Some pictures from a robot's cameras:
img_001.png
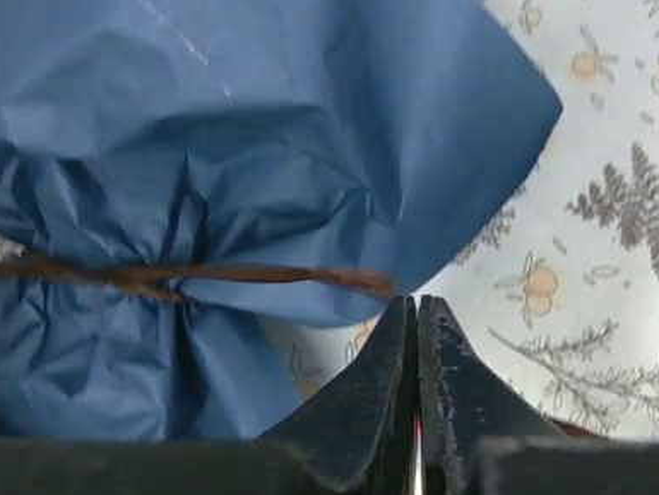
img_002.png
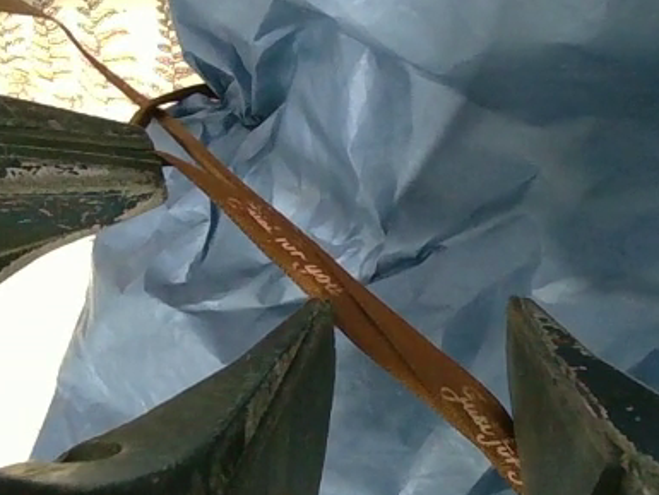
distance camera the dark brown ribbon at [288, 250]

About 15.8 cm.

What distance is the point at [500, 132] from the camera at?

Depth: 14.7 cm.

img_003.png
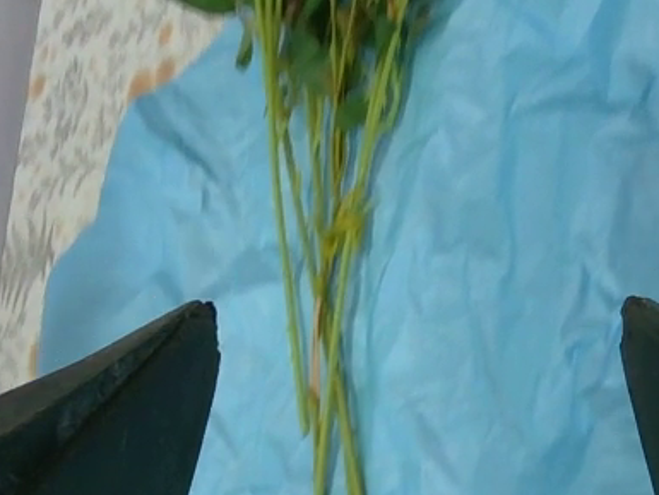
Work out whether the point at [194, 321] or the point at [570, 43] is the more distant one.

Looks like the point at [570, 43].

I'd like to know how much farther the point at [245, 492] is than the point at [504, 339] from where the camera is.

Roughly 12.7 cm farther from the camera.

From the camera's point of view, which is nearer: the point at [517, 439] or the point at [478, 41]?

Looks like the point at [517, 439].

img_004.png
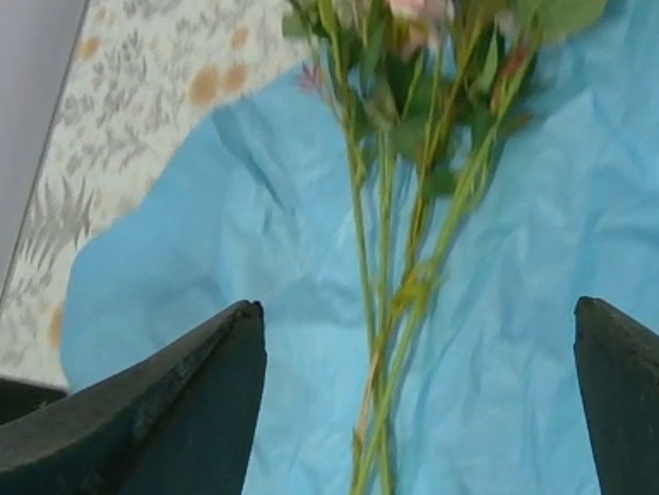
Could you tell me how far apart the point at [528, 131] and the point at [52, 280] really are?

My estimate is 52.5 cm.

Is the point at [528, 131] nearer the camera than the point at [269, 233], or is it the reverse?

I'd say the point at [528, 131].

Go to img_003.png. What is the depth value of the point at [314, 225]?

About 46.0 cm from the camera.

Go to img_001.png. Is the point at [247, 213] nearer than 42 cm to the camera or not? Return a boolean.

True

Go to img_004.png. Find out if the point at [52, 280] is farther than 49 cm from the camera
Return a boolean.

True

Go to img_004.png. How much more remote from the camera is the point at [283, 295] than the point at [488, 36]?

Around 11.9 cm deeper.

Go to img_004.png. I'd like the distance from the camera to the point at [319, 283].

Estimated at 52.8 cm.

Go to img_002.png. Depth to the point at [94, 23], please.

I'd estimate 26.3 cm.

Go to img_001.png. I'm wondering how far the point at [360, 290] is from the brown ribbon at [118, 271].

Straight line: 7.6 cm.

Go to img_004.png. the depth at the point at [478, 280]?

It's 43.2 cm away.

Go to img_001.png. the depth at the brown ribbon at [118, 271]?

24.0 cm.

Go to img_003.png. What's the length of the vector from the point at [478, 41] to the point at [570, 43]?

~6.2 cm

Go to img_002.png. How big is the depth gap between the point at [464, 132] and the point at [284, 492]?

The point at [464, 132] is 5.2 cm farther back.

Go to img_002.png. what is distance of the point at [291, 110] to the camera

Around 16.7 cm.

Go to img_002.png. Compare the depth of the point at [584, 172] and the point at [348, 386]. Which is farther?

Farther: the point at [348, 386]

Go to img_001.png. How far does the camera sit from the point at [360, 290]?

Around 22.4 cm.

